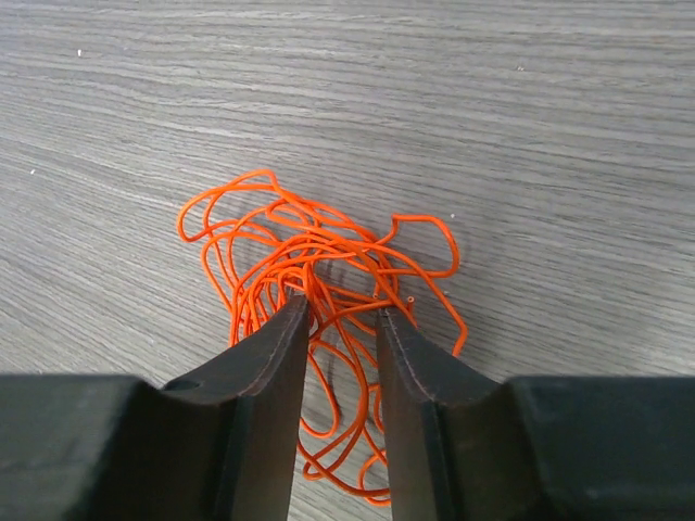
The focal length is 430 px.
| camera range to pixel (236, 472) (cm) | 6 |
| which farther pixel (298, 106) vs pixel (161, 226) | pixel (161, 226) |
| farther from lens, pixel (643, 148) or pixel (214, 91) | pixel (214, 91) |
